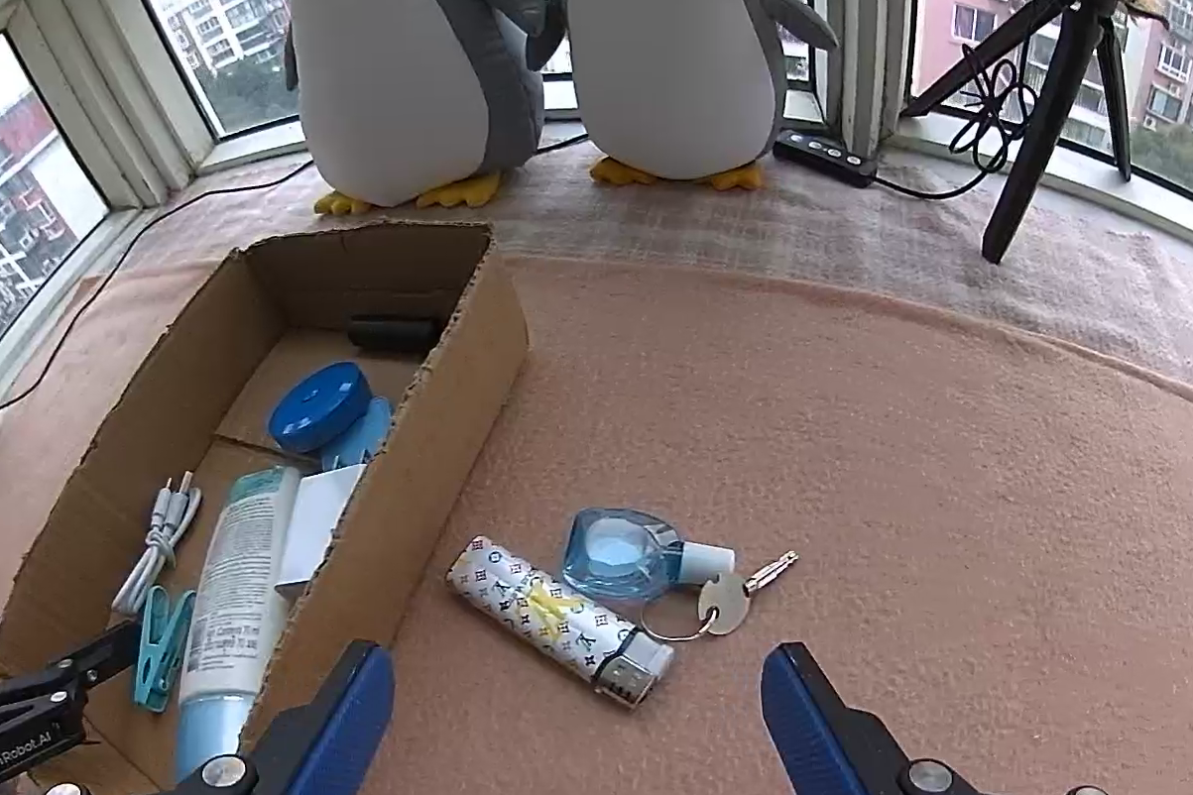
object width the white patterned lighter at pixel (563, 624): 2.3 centimeters
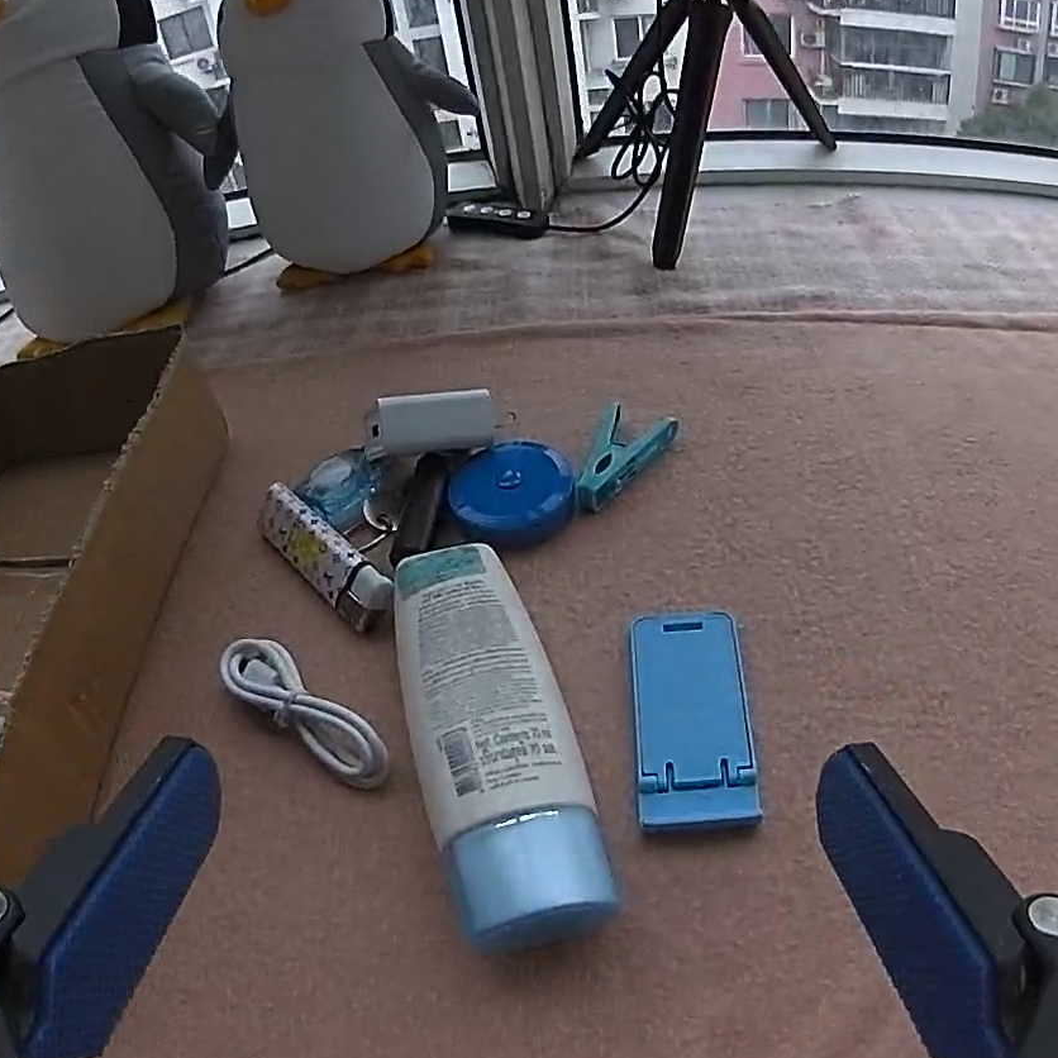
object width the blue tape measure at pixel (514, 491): 5.0 centimeters
